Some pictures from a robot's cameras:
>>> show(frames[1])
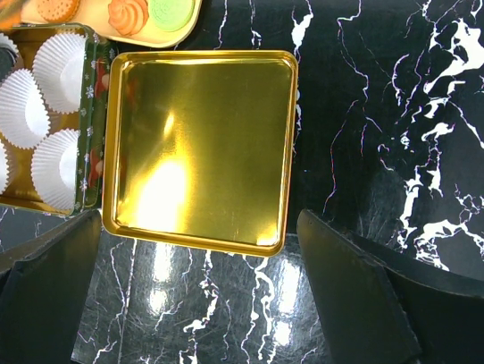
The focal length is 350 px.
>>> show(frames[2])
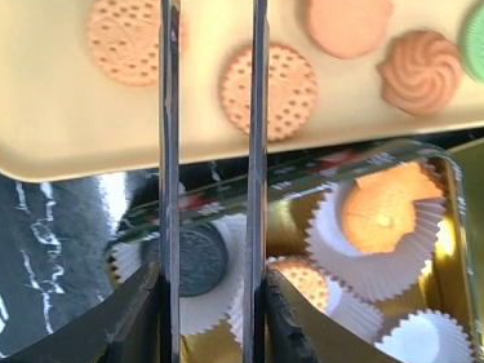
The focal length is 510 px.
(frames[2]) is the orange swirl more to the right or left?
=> right
